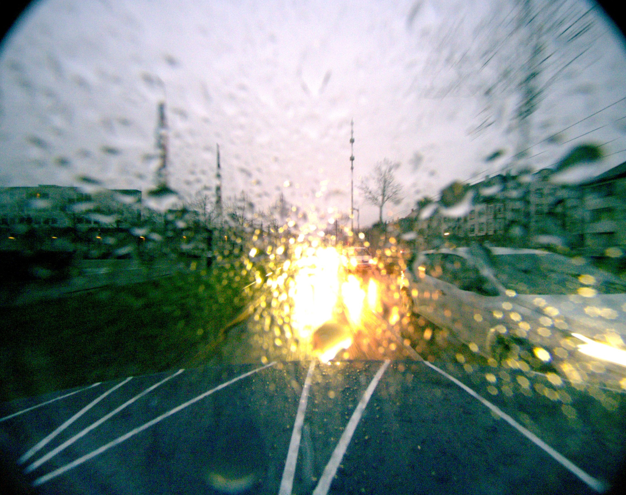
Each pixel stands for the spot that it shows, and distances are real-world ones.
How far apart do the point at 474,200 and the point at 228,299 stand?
62066 mm

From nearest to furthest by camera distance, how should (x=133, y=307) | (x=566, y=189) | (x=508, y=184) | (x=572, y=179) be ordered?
(x=133, y=307) < (x=508, y=184) < (x=566, y=189) < (x=572, y=179)

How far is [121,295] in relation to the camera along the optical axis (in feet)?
24.4

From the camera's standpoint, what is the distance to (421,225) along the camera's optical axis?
77494 millimetres

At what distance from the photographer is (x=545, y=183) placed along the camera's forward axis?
45.1m

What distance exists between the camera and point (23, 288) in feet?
29.0

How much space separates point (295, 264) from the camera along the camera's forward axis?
73.2 ft

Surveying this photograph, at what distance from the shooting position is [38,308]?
5.84 meters

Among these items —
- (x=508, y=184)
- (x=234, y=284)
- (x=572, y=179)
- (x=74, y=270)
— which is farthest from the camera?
(x=572, y=179)

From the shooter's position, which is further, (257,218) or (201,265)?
(257,218)

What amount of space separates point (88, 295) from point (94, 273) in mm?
9451

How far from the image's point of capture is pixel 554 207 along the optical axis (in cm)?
4538

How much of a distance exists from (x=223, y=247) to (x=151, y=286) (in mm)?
41497

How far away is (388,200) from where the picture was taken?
18670 millimetres

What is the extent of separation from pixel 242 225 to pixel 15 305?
3388 cm

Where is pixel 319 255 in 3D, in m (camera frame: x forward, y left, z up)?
(16.94, -0.44, -0.45)

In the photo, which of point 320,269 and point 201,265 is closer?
point 320,269

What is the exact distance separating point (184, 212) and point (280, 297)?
112 feet

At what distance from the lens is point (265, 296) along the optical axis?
23.9ft

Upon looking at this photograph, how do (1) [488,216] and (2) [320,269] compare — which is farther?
(1) [488,216]

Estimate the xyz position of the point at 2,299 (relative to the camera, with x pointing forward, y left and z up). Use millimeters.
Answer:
(7125, 10110, -1589)

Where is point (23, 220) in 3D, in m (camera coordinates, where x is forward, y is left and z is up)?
(38.53, 51.02, 5.15)

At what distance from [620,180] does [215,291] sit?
46.4 m
